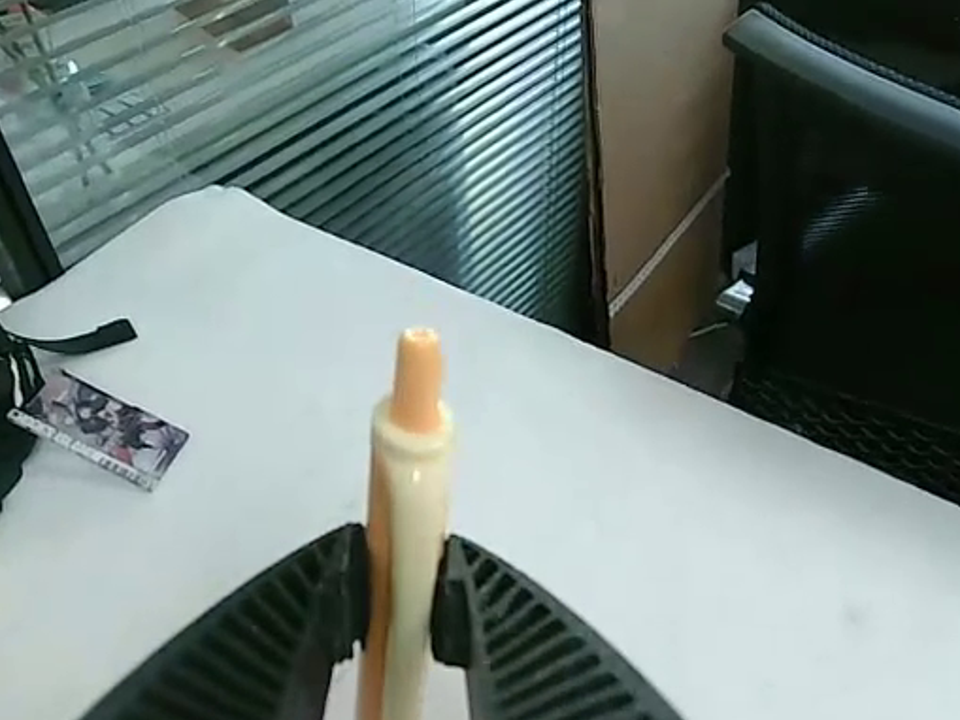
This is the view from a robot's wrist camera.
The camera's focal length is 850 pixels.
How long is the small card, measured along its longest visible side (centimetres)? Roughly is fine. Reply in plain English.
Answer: It's about 9 centimeters long.
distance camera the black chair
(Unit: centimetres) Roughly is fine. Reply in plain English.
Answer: Estimated at 56 centimeters.
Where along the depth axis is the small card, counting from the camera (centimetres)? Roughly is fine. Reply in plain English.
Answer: I'd estimate 54 centimeters.
